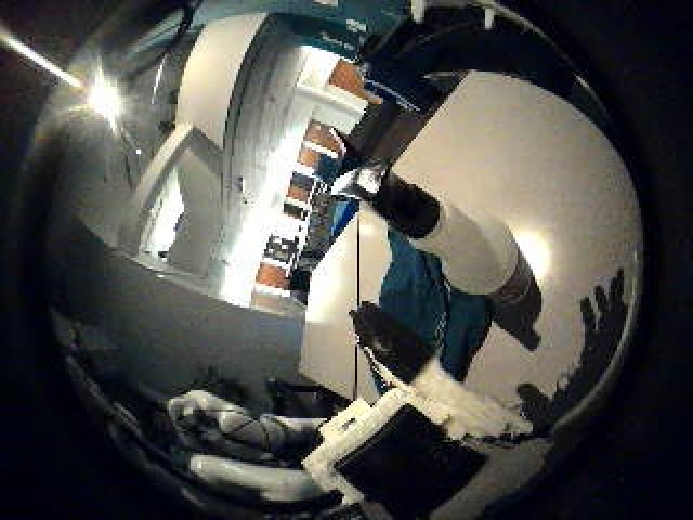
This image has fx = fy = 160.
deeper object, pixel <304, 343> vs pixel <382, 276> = pixel <304, 343>
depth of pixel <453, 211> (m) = 0.10
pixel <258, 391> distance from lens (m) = 1.62
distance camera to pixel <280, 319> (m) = 2.06
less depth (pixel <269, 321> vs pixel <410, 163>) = pixel <410, 163>
